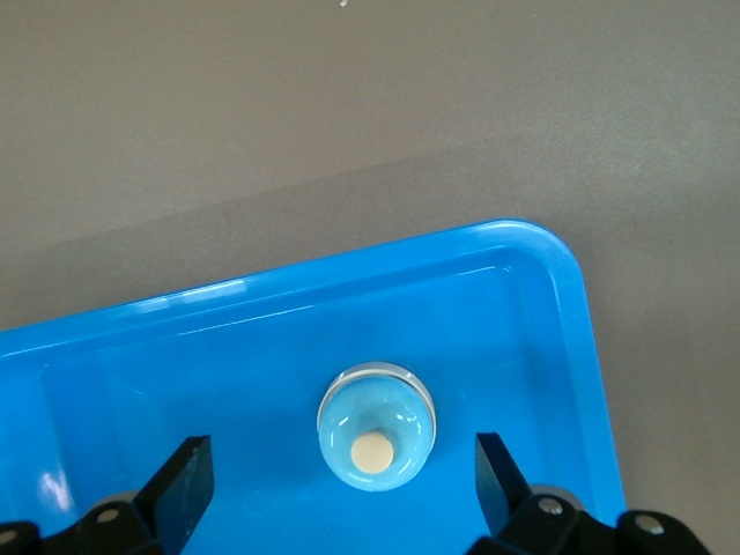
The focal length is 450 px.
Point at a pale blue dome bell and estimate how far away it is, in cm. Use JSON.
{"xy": [376, 422], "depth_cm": 21.8}
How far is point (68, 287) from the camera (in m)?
0.265
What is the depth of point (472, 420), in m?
0.250
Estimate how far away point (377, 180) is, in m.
0.244
